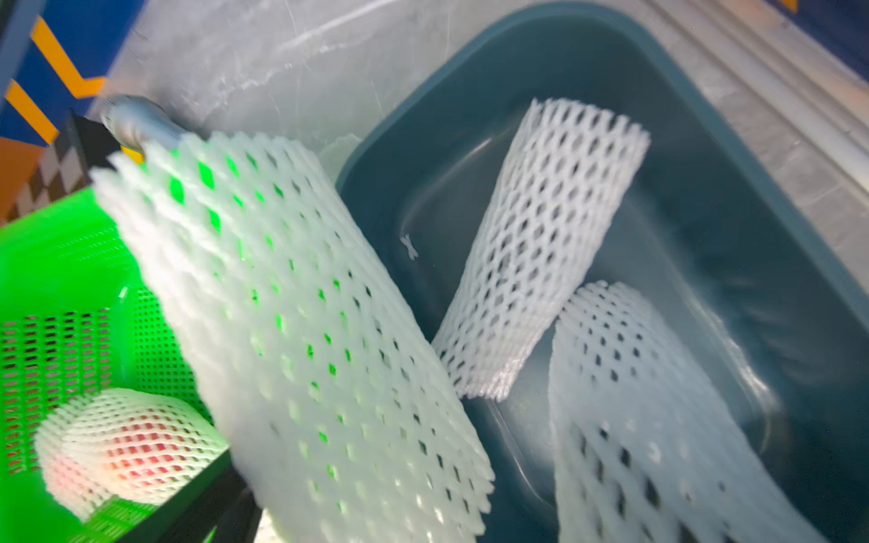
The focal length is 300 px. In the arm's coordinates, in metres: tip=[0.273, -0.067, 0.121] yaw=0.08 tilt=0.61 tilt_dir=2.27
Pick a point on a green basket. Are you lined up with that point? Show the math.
Green basket: at (88, 338)
Spot straight below the gripper: (476, 373)
Gap right in the picture ~ -0.414 m
Gap up in the picture ~ -0.020 m (measured in the arm's xy plane; from this camera angle, the point appears above the landing spot)
Picture right, in the arm's axes = (cos(yaw), sin(yaw)) = (cos(0.08), sin(0.08)) = (0.997, 0.080)
Picture up, in the arm's axes = (-sin(yaw), cos(yaw)) = (-0.080, 0.997)
Move = gap right * picture right + gap up * picture up = -0.414 * (0.997, 0.080) + (-0.020) * (-0.080, 0.997) = (-0.411, -0.053) m
Goal = tip + move = (0.273, -0.067) + (-0.411, -0.053) = (-0.138, -0.120) m
Distance to move = sqrt((-0.411)**2 + (-0.053)**2) = 0.414 m
Lined up (within 0.02 m)? 0.414 >= 0.02, so no
